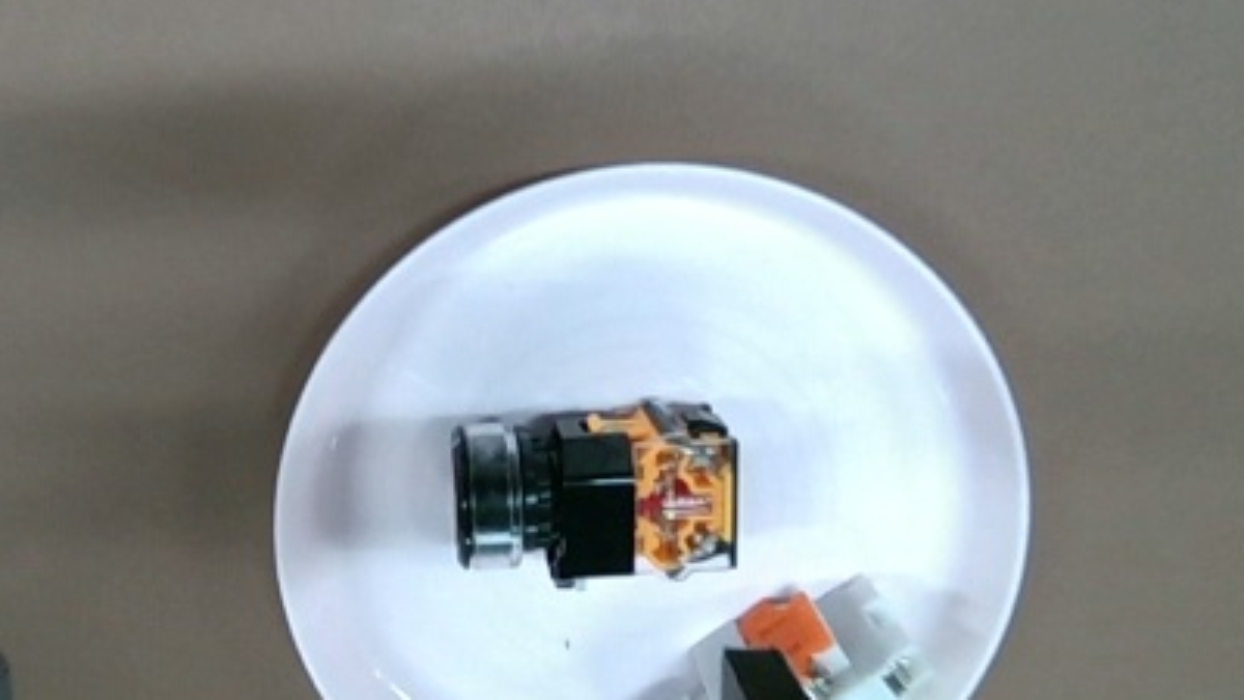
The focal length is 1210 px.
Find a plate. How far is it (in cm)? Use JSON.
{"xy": [595, 290], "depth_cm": 29.9}
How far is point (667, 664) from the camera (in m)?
0.320
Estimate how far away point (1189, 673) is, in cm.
32.5
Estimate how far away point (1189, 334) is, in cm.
30.6
